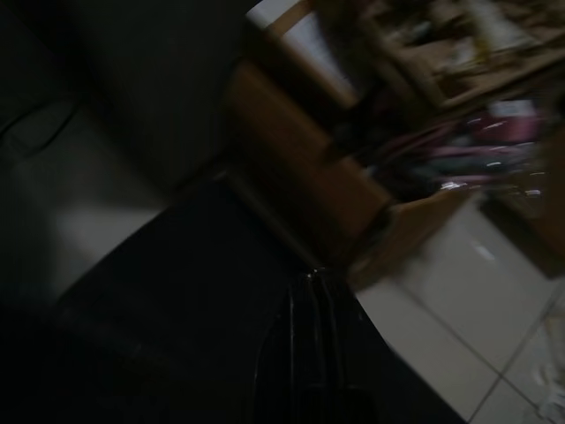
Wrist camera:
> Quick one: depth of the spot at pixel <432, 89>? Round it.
Looks like 15 in.
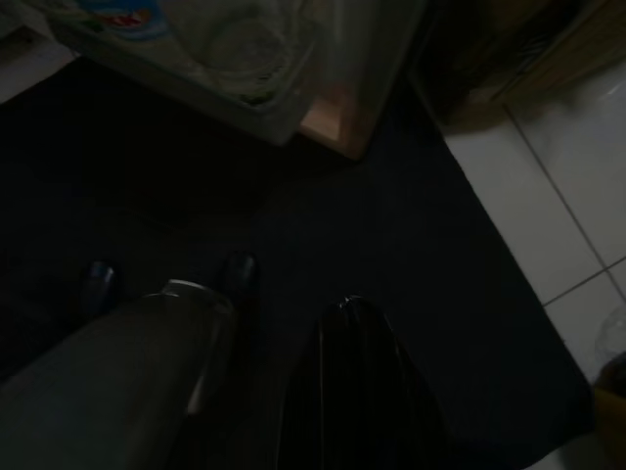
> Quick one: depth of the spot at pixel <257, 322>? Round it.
Looks like 24 in.
